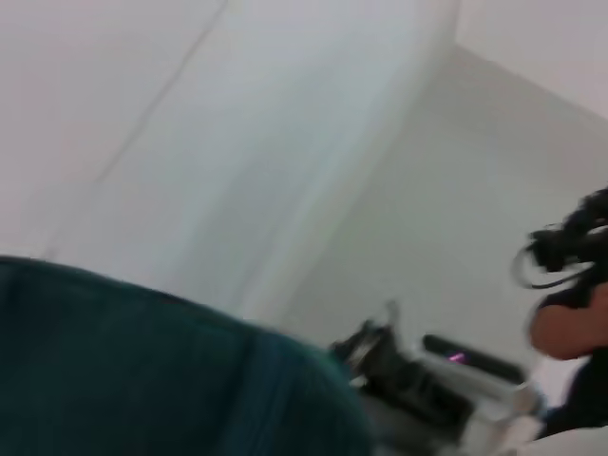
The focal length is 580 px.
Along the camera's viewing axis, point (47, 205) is 56.5 cm out.
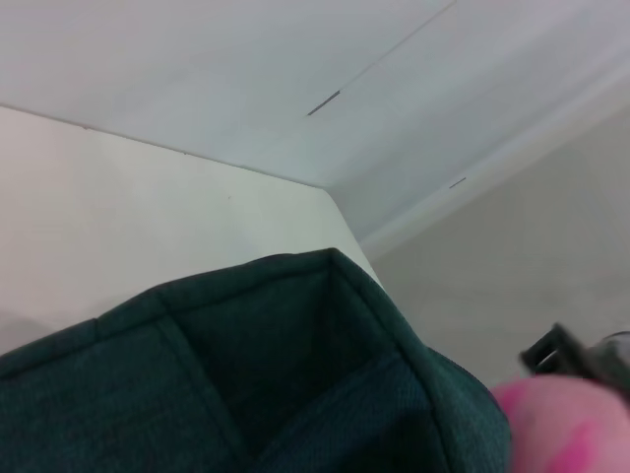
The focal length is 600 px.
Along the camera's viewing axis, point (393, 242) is 138.8 cm out.
